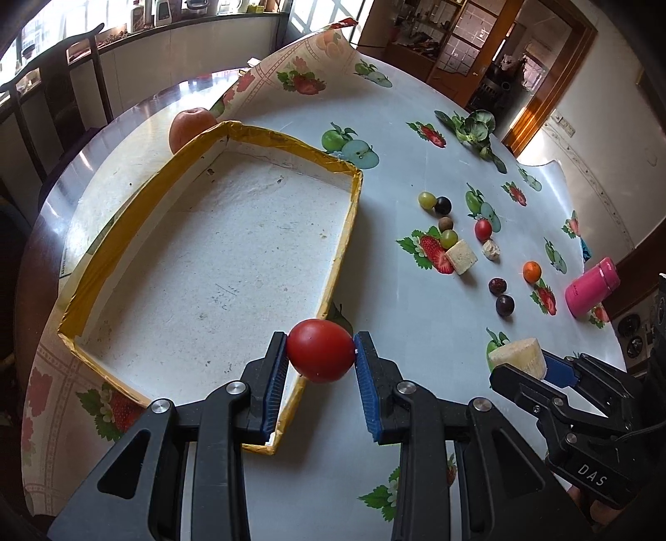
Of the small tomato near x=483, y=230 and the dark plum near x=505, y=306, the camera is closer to the dark plum.
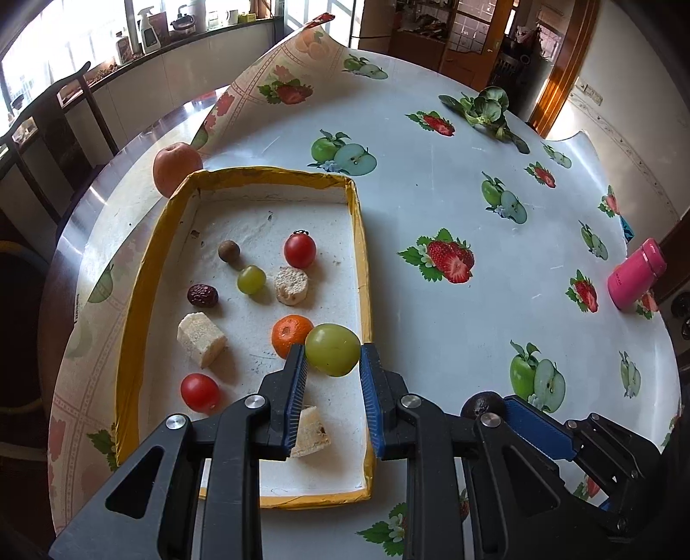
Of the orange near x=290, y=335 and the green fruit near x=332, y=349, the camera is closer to the green fruit.
